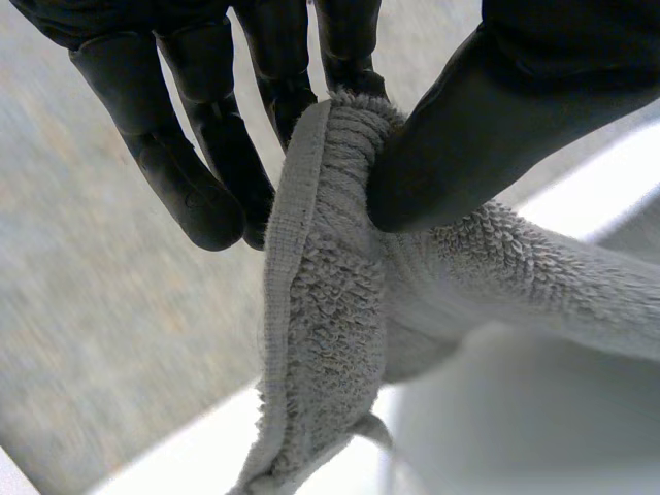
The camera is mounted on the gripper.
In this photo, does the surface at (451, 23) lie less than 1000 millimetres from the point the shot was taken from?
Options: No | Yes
Yes
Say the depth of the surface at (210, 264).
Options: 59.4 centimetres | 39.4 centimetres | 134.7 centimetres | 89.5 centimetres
59.4 centimetres
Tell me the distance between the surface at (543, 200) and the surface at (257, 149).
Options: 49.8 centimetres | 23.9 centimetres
49.8 centimetres
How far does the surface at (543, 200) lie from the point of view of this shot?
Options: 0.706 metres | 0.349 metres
0.706 metres
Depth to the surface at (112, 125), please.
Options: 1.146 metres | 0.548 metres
0.548 metres
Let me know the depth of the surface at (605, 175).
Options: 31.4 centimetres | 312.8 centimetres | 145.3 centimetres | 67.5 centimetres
67.5 centimetres
